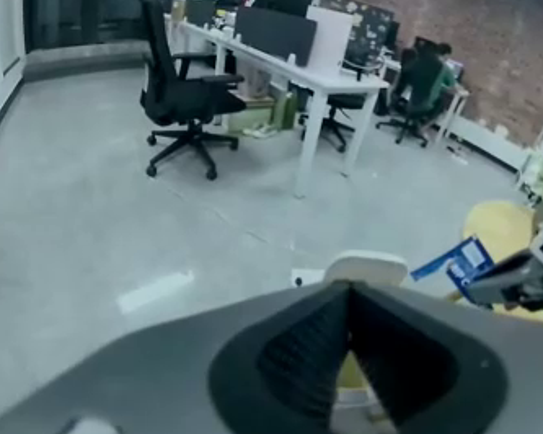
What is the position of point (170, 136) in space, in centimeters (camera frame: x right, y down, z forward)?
(-73.0, -53.3, 169.0)

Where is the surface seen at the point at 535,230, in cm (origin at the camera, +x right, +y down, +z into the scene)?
(65.3, 8.1, 40.7)

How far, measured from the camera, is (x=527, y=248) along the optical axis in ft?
0.68

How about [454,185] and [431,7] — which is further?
[431,7]

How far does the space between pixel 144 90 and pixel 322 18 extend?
43.24 inches

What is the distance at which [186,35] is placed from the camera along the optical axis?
2215 mm

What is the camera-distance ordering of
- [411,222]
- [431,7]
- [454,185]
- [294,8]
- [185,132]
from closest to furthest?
[294,8] → [411,222] → [185,132] → [454,185] → [431,7]

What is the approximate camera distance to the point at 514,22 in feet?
4.70

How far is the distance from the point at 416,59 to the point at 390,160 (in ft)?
3.58

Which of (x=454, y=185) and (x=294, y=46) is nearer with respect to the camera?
(x=294, y=46)

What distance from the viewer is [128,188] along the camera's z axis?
1442mm

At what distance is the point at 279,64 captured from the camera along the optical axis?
117.2cm

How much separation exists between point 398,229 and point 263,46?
55.91 inches

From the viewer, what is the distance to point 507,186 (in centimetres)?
199.3

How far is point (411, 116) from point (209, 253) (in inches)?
92.81

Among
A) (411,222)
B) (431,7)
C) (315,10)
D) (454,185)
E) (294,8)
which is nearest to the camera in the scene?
(315,10)

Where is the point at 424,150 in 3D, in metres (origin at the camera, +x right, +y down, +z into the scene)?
(1.720, -0.707, 2.340)

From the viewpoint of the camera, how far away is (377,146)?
2.26m

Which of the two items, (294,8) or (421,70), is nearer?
(294,8)

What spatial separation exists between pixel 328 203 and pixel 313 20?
3.514 feet

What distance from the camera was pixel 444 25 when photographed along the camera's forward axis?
2.18 meters

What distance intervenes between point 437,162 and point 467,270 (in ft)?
8.20

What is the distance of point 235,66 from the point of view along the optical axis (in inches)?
74.55
